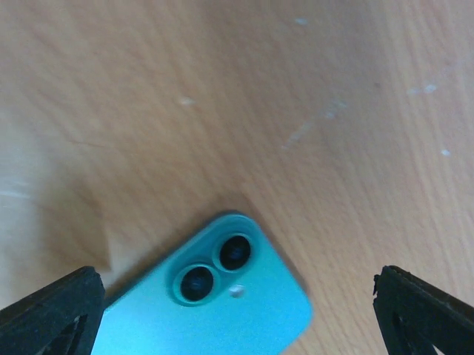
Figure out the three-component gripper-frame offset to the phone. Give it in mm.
left 6 mm, then down 18 mm, then forward 12 mm
